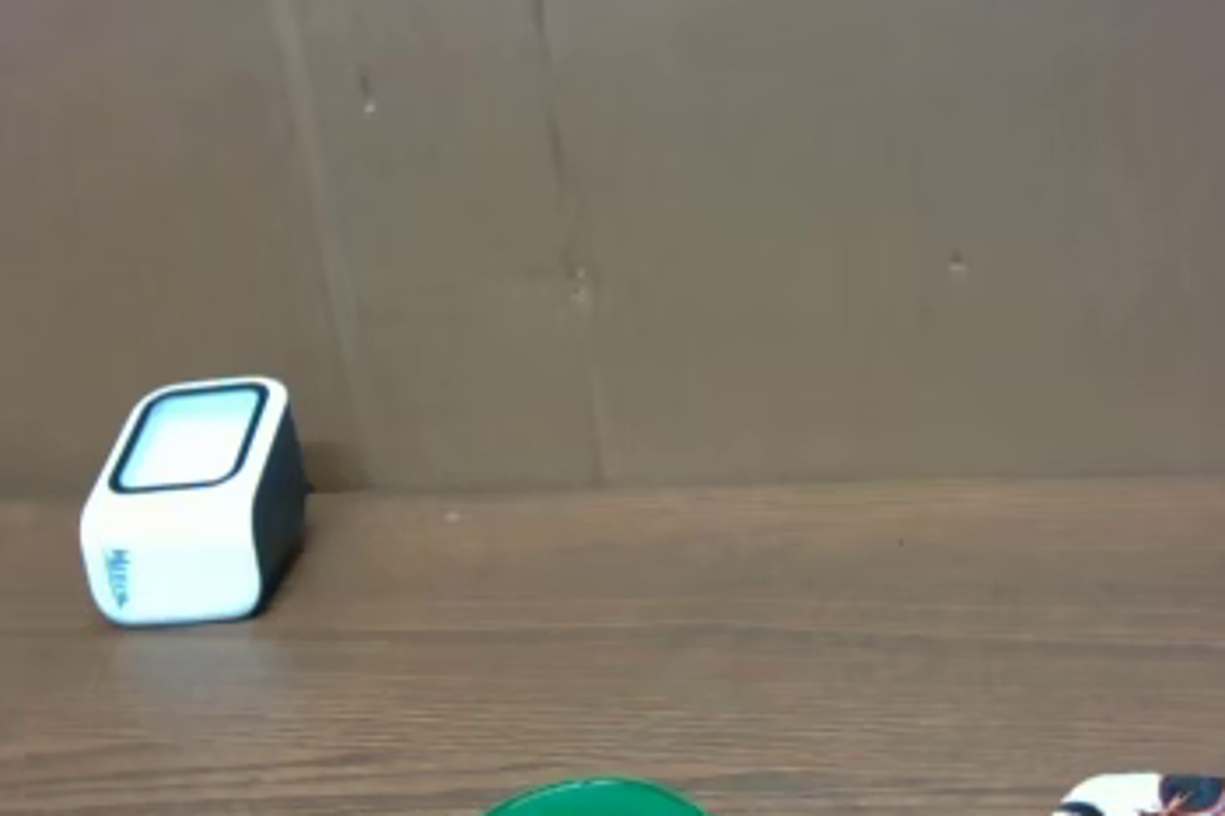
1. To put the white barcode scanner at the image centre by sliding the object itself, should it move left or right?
right
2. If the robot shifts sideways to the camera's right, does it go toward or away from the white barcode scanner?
away from
